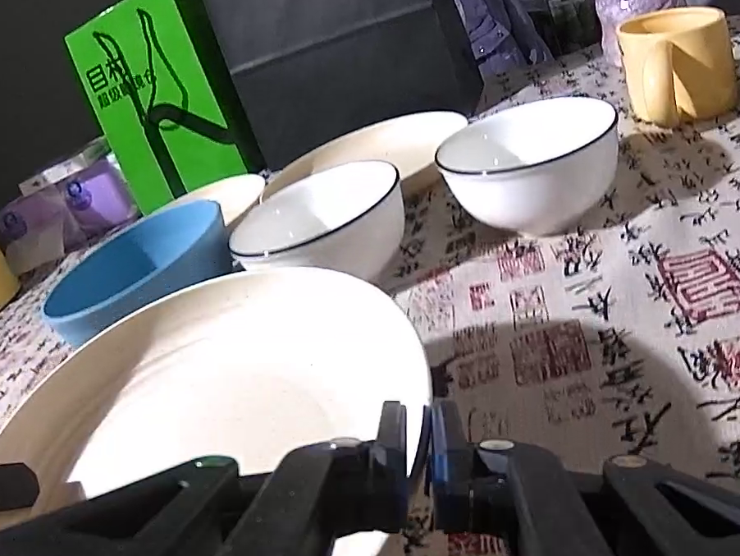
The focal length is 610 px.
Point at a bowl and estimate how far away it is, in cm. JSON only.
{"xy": [530, 167], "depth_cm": 31.9}
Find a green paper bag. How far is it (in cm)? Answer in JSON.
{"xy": [152, 71], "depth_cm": 66.5}
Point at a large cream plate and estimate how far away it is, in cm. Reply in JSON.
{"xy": [252, 367], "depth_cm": 22.6}
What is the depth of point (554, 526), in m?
0.069
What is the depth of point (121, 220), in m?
0.797
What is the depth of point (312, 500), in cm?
7.9
